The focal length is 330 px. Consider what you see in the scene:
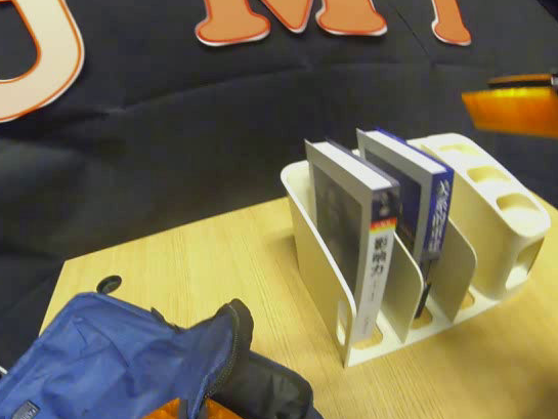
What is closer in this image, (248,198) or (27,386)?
(27,386)

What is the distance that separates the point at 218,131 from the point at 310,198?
0.232m

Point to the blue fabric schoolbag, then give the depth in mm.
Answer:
(101,382), 266 mm

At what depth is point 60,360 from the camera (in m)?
0.287

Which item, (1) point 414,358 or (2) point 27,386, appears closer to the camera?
(2) point 27,386

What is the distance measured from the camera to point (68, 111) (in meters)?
0.457

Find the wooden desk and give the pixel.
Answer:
(480, 405)

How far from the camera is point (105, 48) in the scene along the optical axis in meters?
0.419

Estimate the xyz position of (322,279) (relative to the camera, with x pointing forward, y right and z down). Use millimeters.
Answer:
(410, 58, 97)

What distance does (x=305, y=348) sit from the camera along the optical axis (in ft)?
1.312

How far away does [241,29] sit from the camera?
0.476 meters

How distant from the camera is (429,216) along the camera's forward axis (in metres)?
0.329

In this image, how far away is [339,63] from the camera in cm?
58.0

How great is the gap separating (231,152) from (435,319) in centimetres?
47.9

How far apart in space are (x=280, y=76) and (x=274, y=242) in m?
0.351

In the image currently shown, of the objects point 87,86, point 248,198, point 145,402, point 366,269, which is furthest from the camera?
point 248,198

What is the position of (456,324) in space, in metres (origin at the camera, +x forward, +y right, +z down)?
(0.395, 0.268, 0.160)

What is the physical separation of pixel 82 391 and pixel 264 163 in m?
0.557

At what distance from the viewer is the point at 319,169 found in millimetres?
404
